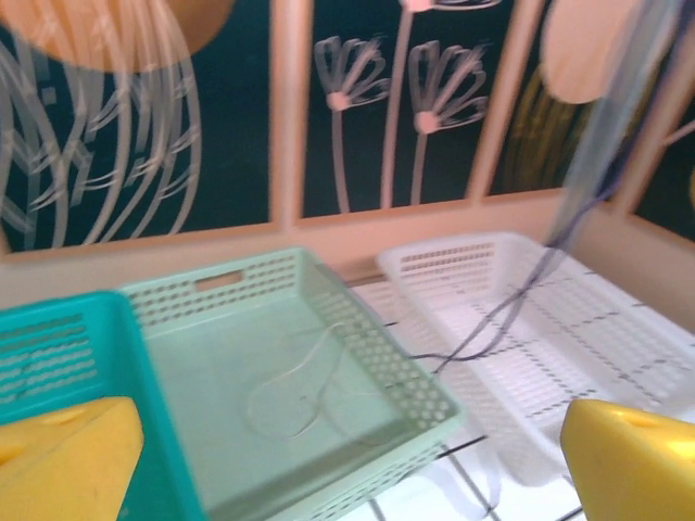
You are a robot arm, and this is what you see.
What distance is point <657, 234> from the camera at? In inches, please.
Roughly 29.4 in.
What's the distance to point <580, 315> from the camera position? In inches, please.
That's 23.8 in.
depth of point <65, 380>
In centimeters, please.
45.6 cm.
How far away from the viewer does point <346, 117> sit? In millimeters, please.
I'd estimate 572 mm.
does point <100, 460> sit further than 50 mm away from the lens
yes
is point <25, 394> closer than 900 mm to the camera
yes
